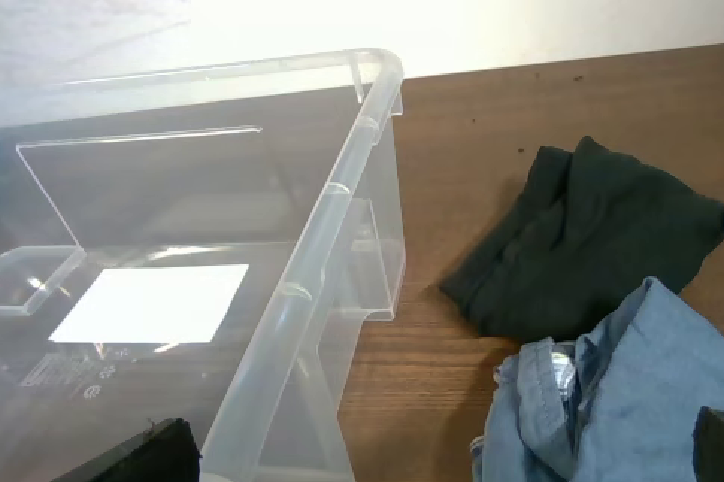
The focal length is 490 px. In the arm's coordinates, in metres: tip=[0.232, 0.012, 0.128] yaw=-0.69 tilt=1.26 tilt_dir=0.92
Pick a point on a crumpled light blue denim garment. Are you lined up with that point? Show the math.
Crumpled light blue denim garment: at (654, 403)
Going straight down, the gripper lands: below the image
Gap right in the image ≈ 0.078 m
Gap up in the image ≈ 0.056 m
Image right, in the arm's axes = (cos(yaw), sin(yaw)) = (cos(-0.69), sin(-0.69)) = (0.771, -0.637)
Image up, in the arm's axes = (-sin(yaw), cos(yaw)) = (0.637, 0.771)
Move = gap right × image right + gap up × image up = 0.078 × (0.771, -0.637) + 0.056 × (0.637, 0.771) = (0.096, -0.007) m
Goal = tip + move = (0.232, 0.012) + (0.096, -0.007) = (0.328, 0.005) m
Distance to move = √(0.096² + (-0.007)²) = 0.096 m
Lined up (within 0.02 m)? 0.096 ≥ 0.02, so no
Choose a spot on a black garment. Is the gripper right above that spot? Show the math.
Black garment: at (594, 238)
Going straight down, the gripper lands: below the image
Gap right in the image ≈ 0.082 m
Gap up in the image ≈ 0.163 m
Image right, in the arm's axes = (cos(yaw), sin(yaw)) = (cos(-0.69), sin(-0.69)) = (0.771, -0.637)
Image up, in the arm's axes = (-sin(yaw), cos(yaw)) = (0.637, 0.771)
Move = gap right × image right + gap up × image up = 0.082 × (0.771, -0.637) + 0.163 × (0.637, 0.771) = (0.167, 0.073) m
Goal = tip + move = (0.232, 0.012) + (0.167, 0.073) = (0.399, 0.085) m
Distance to move = √(0.167² + 0.073²) = 0.182 m
Lined up (within 0.02 m)? 0.182 ≥ 0.02, so no
